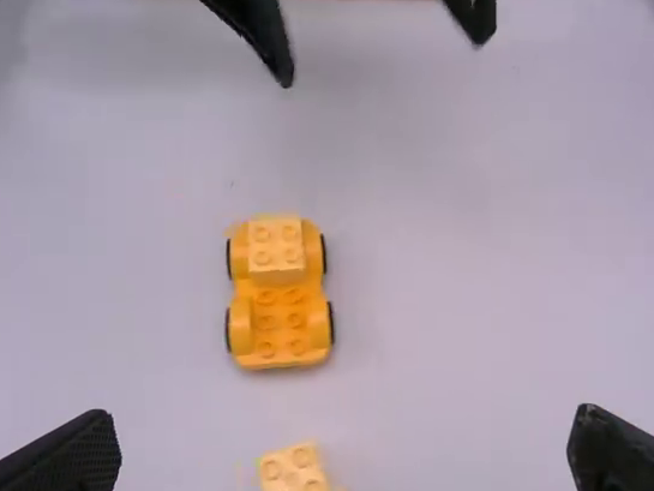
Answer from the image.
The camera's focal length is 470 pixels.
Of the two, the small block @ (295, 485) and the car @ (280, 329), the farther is the car.
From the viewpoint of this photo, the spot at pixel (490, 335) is 29 cm away.
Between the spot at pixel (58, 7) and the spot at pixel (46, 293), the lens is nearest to the spot at pixel (46, 293).
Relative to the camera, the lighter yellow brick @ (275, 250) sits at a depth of 27 cm.
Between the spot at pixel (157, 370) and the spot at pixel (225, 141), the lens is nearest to the spot at pixel (157, 370).
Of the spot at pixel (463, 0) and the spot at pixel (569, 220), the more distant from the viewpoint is the spot at pixel (569, 220).
